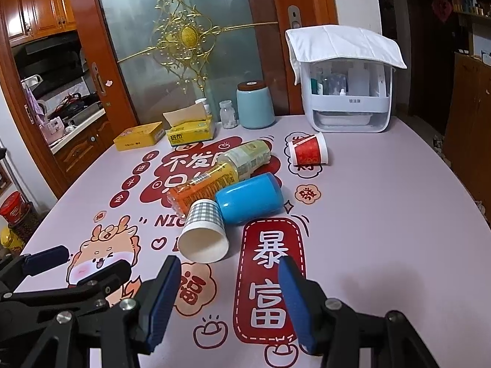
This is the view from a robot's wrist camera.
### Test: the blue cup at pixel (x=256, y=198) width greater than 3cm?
yes

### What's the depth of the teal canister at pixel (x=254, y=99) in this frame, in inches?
23.6

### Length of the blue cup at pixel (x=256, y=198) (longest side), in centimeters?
10.1

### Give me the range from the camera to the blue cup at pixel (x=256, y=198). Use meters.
0.353

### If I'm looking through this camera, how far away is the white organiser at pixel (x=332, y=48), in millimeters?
397

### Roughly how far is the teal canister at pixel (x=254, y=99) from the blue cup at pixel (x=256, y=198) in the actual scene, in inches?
14.9

